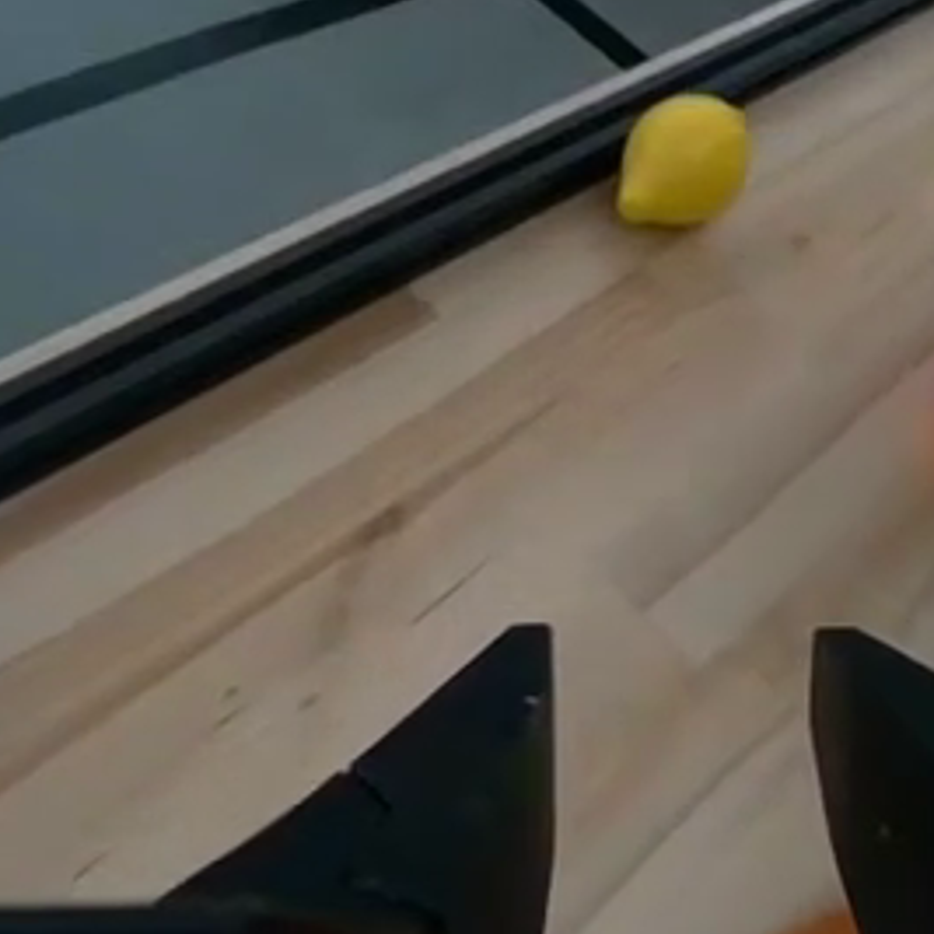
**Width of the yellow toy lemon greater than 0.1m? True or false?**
False

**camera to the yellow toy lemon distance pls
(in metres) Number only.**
0.398

